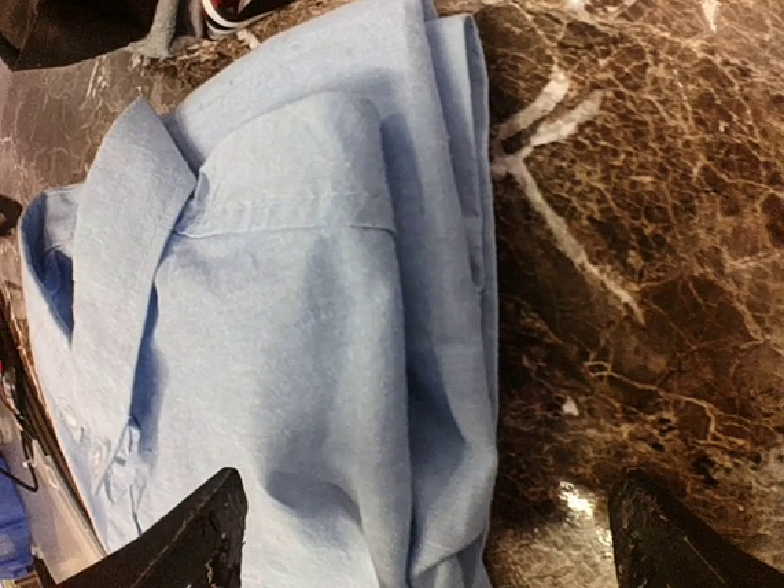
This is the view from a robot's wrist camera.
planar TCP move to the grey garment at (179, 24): Left 0.087 m / up 0.103 m.
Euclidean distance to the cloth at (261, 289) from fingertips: 0.057 m.
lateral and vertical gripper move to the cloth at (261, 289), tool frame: Left 0.035 m / up 0.041 m.
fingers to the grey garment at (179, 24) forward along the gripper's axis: 0.094 m.
